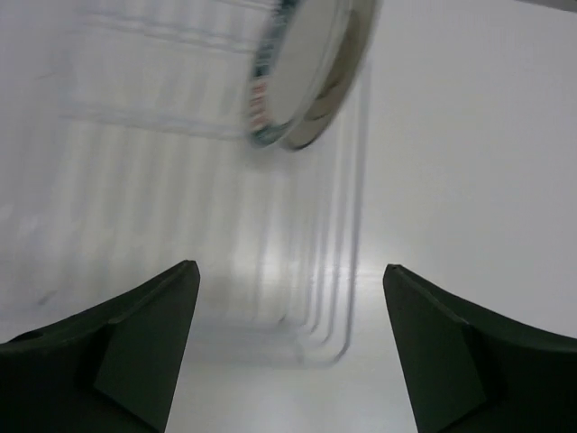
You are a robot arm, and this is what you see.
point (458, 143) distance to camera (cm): 44.2
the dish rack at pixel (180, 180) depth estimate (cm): 37.6
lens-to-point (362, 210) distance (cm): 40.5
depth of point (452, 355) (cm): 8.7
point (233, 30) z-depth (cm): 41.6
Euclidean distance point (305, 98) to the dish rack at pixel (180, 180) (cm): 17.1
